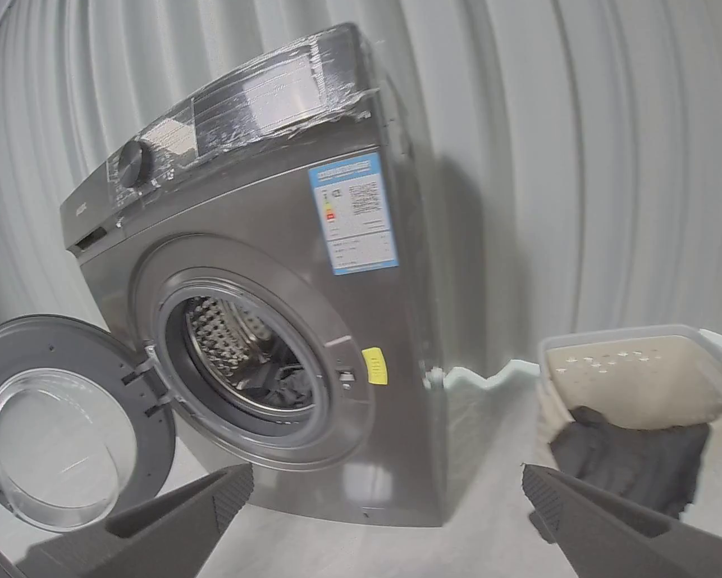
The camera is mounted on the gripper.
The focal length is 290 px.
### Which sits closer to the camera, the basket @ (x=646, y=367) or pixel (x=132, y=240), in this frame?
pixel (x=132, y=240)

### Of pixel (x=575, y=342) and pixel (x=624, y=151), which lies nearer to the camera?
pixel (x=575, y=342)

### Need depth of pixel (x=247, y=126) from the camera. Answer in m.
0.262 meters

